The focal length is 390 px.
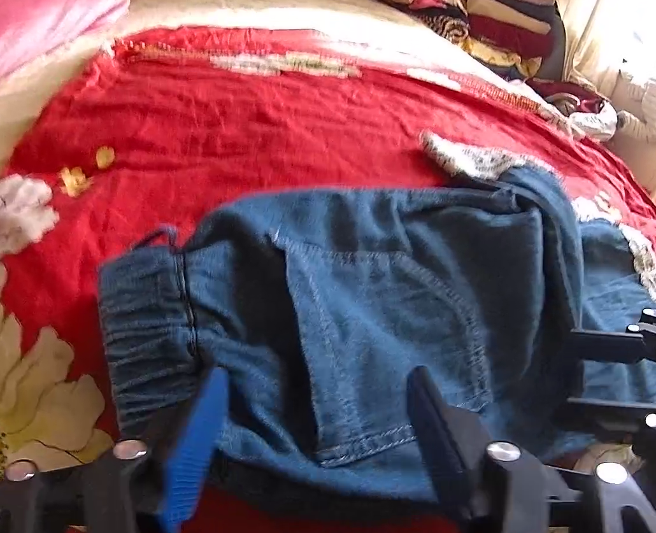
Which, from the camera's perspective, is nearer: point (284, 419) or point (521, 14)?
point (284, 419)

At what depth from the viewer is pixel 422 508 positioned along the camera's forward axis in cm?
13.3

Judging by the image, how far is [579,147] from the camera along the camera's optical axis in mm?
510

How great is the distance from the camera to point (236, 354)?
5.32 inches

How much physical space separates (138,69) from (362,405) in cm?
41.7

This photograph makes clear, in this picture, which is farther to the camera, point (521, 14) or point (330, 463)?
point (521, 14)

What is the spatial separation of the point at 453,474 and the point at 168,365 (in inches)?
3.89

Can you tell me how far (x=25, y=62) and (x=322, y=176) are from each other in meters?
0.563

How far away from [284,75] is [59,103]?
25.1 cm

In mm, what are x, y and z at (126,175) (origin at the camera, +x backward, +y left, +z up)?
(-236, 136, 63)

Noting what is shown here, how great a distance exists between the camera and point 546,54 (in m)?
1.533

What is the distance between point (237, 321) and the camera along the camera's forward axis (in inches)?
5.63

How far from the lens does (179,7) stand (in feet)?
2.670

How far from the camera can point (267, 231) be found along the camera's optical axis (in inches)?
6.42

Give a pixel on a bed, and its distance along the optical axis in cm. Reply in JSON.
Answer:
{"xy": [256, 126], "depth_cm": 30.9}

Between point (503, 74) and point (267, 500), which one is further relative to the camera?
point (503, 74)

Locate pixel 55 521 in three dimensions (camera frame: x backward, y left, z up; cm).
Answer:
(-5.1, 5.4, -5.0)

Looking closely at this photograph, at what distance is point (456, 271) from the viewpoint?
0.718 ft
